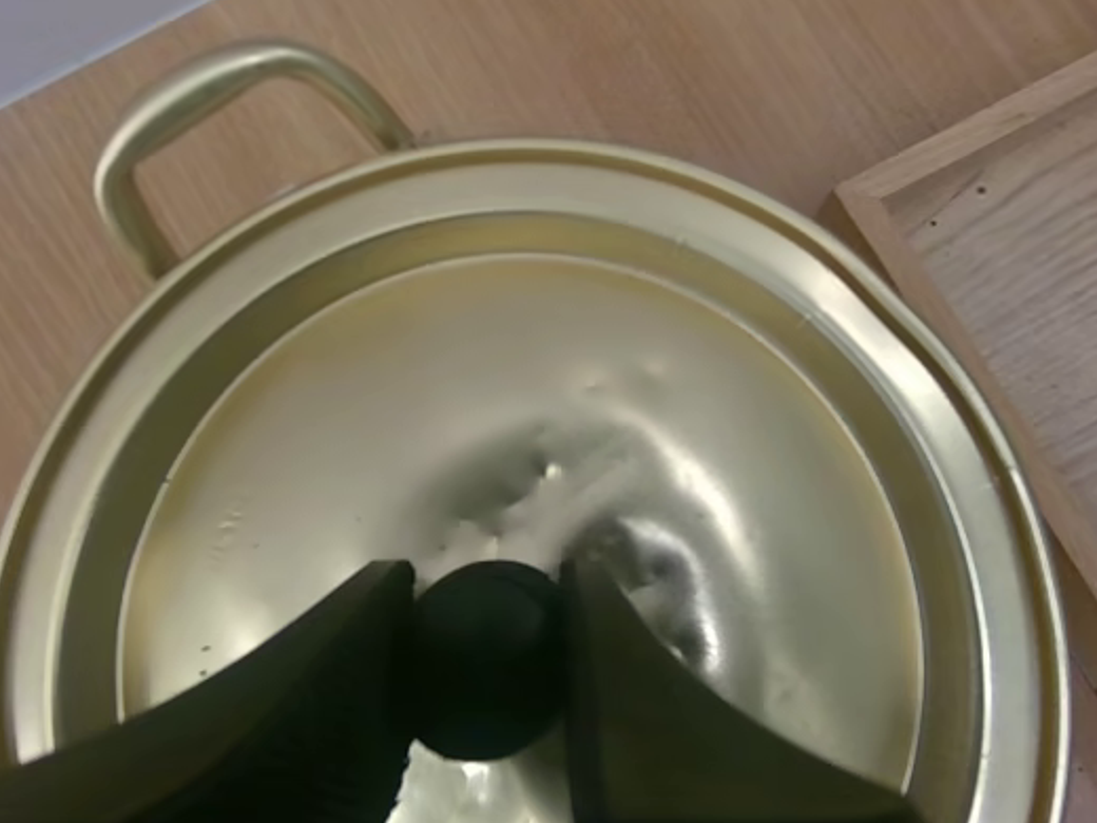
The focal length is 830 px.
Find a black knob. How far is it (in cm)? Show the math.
Location: (492, 665)
Endpoints: (487, 562), (487, 760)
Size in pixels = 760 - 562 = 198 px
True size: about 2.7 cm
Depth = focal length * true size / size in pixels = 830 * 2.7 / 198 = 11.3 cm
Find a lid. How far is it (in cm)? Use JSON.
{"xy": [773, 435], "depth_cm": 13.7}
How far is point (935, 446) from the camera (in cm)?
13.2
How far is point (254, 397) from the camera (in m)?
0.145
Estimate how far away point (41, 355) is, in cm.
22.4
